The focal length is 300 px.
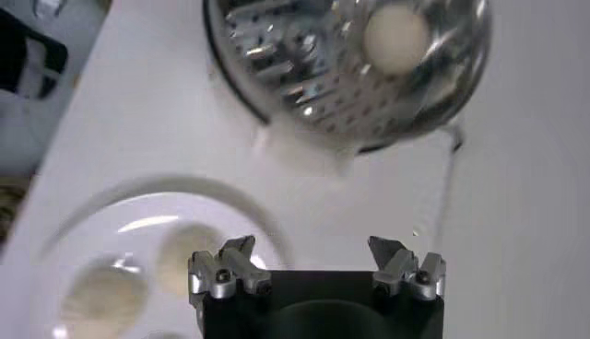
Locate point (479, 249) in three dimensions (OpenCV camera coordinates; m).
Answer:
(0.307, 0.133, 0.508)

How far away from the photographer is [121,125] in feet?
1.297

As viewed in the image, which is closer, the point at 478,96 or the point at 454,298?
the point at 454,298

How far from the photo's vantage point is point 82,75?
15.44 inches

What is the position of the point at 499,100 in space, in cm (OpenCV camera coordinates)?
(36.7, -12.8, 54.7)

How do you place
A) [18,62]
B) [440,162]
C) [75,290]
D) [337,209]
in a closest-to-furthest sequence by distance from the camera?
1. [75,290]
2. [337,209]
3. [440,162]
4. [18,62]

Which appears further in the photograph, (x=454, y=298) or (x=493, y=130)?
(x=493, y=130)

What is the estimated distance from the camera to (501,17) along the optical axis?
564 millimetres

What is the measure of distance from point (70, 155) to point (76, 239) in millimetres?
105

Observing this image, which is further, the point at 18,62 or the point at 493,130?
the point at 18,62

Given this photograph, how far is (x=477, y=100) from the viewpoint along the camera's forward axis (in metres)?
0.543

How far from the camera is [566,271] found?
0.538 metres

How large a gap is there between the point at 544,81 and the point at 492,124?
162 mm

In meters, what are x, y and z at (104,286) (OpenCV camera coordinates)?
(-0.236, 0.141, 0.365)

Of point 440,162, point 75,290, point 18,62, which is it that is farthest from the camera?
point 18,62

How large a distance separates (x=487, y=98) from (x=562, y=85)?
188 mm

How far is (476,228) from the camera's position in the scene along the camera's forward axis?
511 mm

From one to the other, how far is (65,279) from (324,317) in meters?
0.362

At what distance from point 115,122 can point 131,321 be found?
255 millimetres

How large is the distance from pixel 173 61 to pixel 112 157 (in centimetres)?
15.4

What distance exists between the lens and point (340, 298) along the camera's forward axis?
0.143m

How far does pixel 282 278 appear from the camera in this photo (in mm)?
161

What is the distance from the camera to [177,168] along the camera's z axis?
40.7cm
